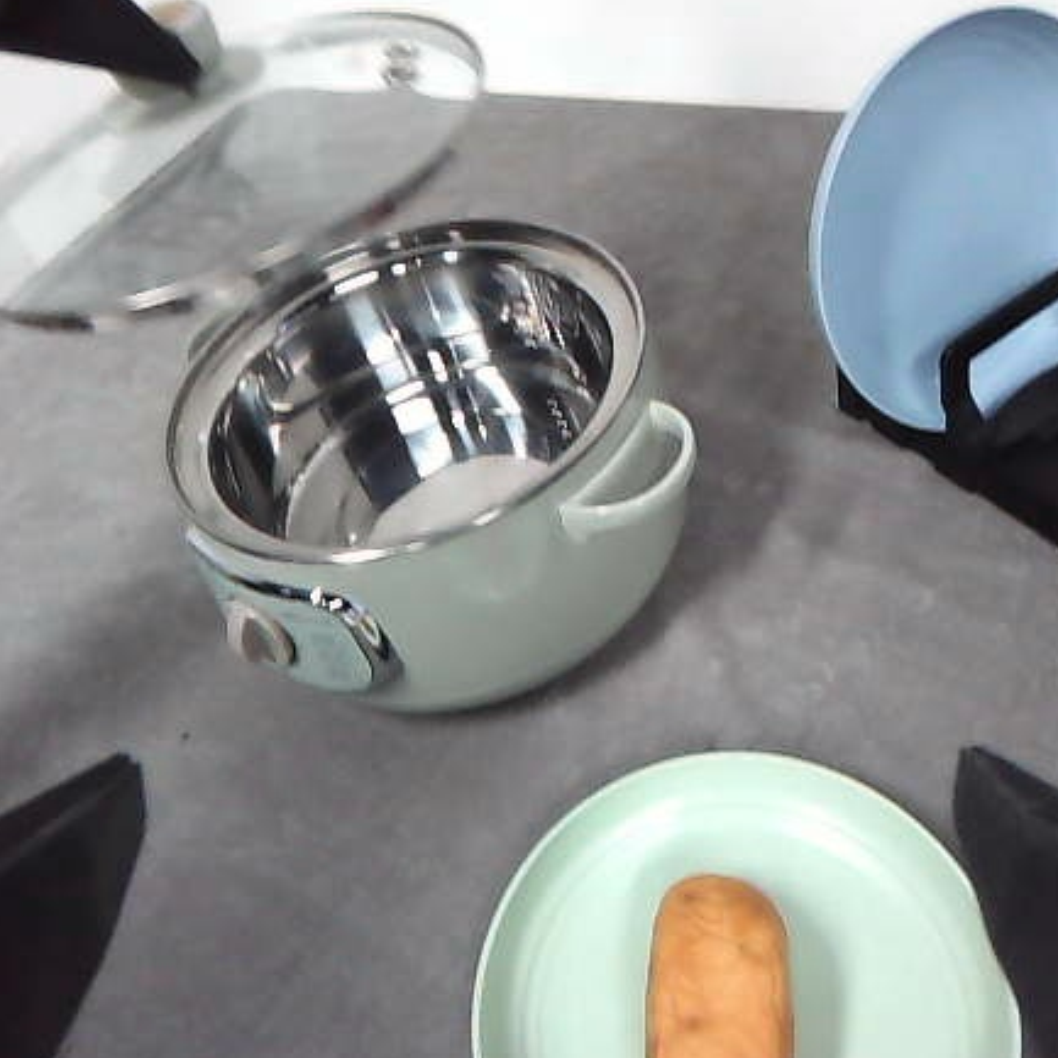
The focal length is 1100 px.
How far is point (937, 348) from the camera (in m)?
0.576
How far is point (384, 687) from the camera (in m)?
0.508
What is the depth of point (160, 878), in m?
0.531
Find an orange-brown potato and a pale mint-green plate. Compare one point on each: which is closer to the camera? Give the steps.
Orange-brown potato: at (722, 998), depth: about 38.5 cm
Pale mint-green plate: at (565, 951), depth: about 45.3 cm
Comparison: 38.5 < 45.3
Closer: orange-brown potato
